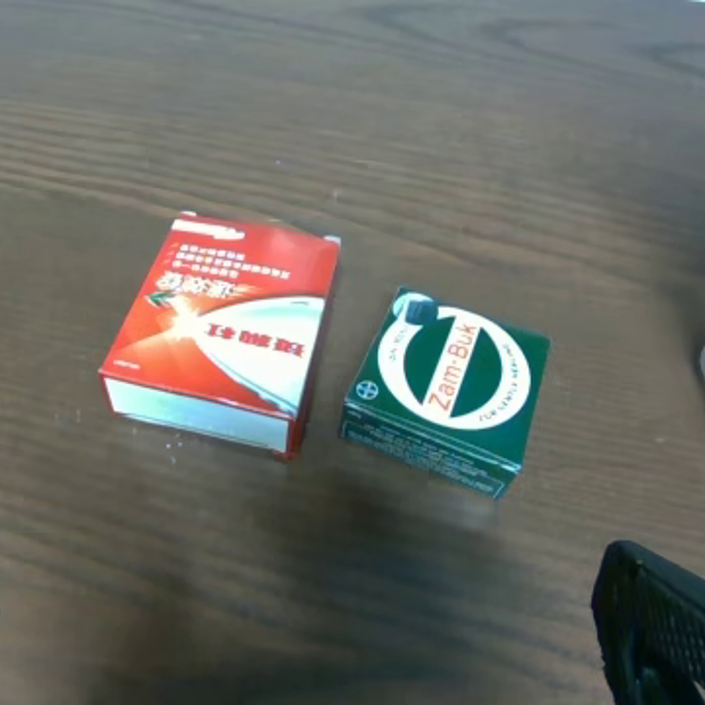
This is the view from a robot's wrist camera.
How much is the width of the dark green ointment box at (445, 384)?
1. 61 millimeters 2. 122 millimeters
1.
